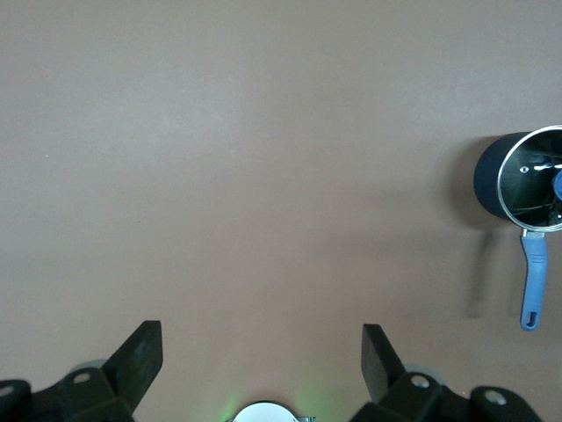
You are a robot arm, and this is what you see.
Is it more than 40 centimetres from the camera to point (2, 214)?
yep
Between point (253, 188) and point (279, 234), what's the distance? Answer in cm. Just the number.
10.1
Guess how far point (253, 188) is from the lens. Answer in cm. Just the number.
64.1
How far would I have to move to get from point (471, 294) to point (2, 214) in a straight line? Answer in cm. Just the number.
93.7
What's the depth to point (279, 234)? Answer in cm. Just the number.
65.7
